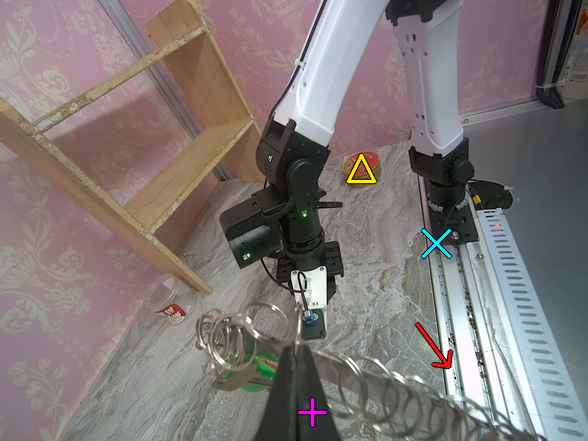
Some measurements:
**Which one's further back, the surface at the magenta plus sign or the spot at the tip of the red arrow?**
spot at the tip of the red arrow

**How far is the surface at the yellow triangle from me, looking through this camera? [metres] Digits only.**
0.642

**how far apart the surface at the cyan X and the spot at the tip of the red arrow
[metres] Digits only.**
0.195

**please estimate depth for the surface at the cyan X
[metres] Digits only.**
0.457

